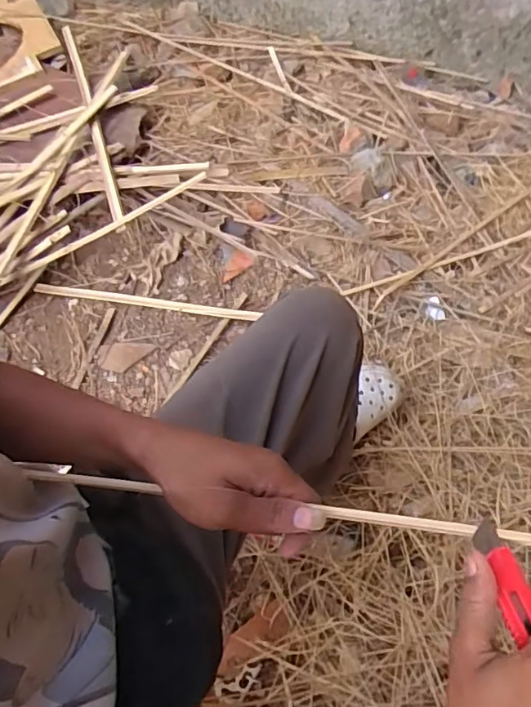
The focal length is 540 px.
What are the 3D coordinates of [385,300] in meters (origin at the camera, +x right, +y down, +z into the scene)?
(0.244, -0.107, 1.104)

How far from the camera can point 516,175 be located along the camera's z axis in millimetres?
1190

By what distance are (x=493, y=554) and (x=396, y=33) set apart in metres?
1.437

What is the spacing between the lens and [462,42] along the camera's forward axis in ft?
4.381

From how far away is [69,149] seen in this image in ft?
4.026

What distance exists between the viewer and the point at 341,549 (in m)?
0.866

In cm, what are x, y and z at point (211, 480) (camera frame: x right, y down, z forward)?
(-3.5, 8.3, 35.6)

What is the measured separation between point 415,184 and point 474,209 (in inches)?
5.57

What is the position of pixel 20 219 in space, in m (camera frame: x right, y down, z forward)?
(-0.543, -0.297, 1.197)

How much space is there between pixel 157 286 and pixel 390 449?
59.7 cm

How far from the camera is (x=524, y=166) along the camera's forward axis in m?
1.207

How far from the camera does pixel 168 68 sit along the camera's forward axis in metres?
1.455

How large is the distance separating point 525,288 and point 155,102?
38.76 inches

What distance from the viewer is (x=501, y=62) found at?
4.354ft

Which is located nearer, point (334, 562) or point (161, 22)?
point (334, 562)

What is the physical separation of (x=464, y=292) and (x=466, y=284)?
0.063 feet

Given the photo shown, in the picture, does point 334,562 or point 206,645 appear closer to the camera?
point 206,645

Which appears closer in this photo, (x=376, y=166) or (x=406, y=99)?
(x=376, y=166)

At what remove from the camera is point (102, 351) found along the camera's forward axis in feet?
3.670

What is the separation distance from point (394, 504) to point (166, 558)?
1.599 ft

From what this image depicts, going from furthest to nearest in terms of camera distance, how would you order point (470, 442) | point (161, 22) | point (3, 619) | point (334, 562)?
point (161, 22)
point (470, 442)
point (334, 562)
point (3, 619)

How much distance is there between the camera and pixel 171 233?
1.226m

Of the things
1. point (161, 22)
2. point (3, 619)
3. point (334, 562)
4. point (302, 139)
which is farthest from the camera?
point (161, 22)
